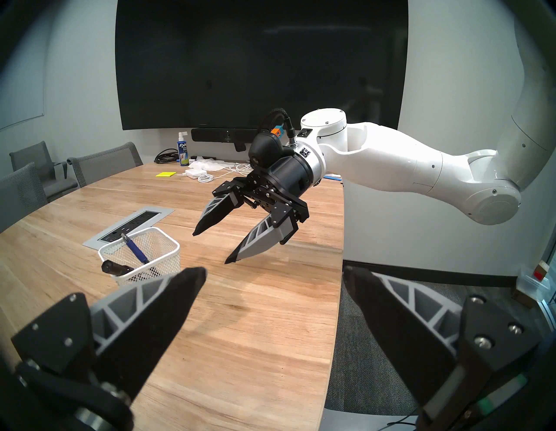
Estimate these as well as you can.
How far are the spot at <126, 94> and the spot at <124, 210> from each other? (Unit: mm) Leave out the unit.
1003
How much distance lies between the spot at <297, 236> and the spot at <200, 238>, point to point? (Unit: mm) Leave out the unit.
240
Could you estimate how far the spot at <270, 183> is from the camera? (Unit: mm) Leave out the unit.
273
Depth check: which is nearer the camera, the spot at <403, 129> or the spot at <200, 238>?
spot at <200, 238>
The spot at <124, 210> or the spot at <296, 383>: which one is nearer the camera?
spot at <296, 383>
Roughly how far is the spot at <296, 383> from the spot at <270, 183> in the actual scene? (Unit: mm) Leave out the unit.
250
